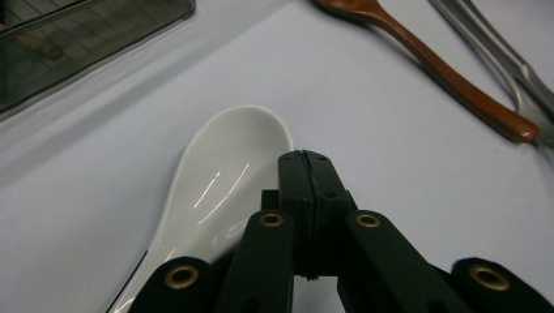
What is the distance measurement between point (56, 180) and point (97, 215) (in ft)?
0.081

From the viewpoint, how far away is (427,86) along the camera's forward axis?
16.6cm

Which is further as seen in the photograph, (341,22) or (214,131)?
(341,22)

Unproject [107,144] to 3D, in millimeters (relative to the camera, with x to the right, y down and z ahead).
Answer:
(-76, -6, 126)

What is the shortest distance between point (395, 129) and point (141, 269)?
131mm

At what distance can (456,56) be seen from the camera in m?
0.184

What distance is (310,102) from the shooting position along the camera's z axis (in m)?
0.151

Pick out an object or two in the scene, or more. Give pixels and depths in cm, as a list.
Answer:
- white ceramic spoon (222, 172): 11.1 cm
- brown wooden spoon (451, 78): 16.1 cm

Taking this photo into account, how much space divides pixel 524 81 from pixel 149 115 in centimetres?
21.7

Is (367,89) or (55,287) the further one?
(367,89)

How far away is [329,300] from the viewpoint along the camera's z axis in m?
0.100

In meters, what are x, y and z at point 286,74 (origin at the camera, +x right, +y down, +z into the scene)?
(0.005, -0.046, 0.159)

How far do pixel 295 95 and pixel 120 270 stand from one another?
0.365ft

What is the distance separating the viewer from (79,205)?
0.364ft

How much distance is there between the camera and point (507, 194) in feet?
0.439

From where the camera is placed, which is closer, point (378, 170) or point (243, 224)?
point (243, 224)

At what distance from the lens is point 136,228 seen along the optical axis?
10.9cm

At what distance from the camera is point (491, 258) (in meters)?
0.117
